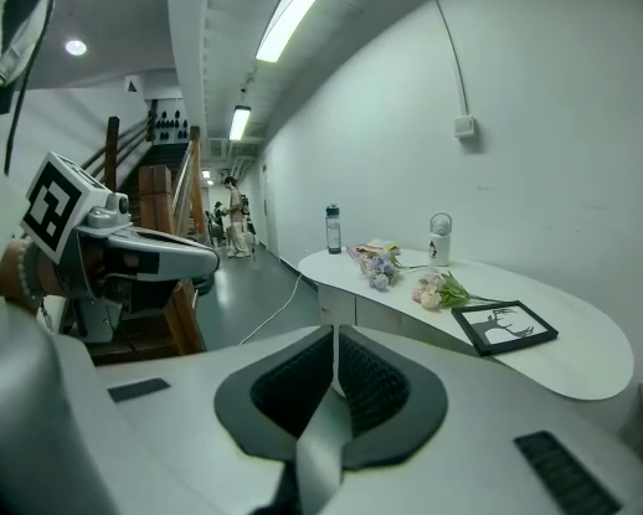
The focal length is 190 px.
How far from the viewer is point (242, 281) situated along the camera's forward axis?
2.681 m

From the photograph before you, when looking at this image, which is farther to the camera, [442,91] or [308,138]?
[308,138]

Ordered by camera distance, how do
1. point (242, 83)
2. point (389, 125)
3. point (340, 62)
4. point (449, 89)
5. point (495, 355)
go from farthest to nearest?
point (242, 83) → point (340, 62) → point (389, 125) → point (449, 89) → point (495, 355)

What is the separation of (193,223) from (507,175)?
346.2 centimetres

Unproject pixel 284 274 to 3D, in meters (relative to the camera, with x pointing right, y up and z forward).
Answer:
(-0.553, -0.265, 2.833)

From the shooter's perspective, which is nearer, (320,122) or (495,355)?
(495,355)

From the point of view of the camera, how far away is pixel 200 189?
2562 millimetres

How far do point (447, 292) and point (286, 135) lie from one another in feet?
8.577

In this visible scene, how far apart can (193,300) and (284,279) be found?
1212mm

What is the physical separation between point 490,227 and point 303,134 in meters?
1.917

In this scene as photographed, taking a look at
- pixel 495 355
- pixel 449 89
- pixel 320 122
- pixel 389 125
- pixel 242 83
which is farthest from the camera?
pixel 242 83

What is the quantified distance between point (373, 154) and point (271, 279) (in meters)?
2.170

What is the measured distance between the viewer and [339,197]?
4.766 feet

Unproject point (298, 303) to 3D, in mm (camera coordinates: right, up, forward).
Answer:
(-250, -498, 2024)

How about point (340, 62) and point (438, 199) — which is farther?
point (340, 62)

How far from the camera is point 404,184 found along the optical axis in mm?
898

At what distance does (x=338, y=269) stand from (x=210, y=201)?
184.68 inches

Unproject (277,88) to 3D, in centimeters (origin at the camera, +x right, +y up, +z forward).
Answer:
(-61.8, 215.1, 185.4)

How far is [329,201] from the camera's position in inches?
62.55

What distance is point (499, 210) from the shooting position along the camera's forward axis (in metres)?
0.526

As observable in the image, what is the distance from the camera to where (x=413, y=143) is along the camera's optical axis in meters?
0.778

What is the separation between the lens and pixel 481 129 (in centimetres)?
49.0

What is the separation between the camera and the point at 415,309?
43.3 centimetres
